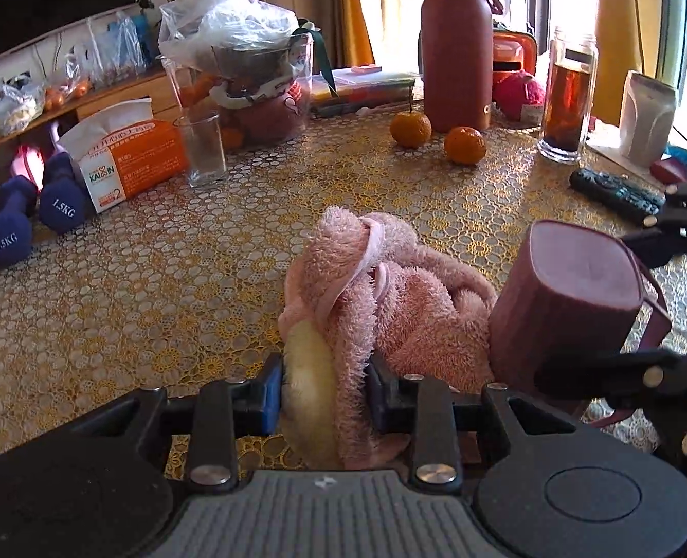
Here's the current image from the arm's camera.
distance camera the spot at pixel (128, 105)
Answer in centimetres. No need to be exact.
Close to 37 centimetres.
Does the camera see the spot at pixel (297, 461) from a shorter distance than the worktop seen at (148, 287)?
Yes.
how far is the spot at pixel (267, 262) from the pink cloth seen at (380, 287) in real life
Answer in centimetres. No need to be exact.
approx 17 centimetres
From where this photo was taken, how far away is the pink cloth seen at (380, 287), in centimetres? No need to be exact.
Its depth is about 15 centimetres.
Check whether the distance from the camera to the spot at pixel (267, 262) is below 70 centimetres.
Yes.
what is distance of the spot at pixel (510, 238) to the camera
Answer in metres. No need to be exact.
Close to 0.31 metres.
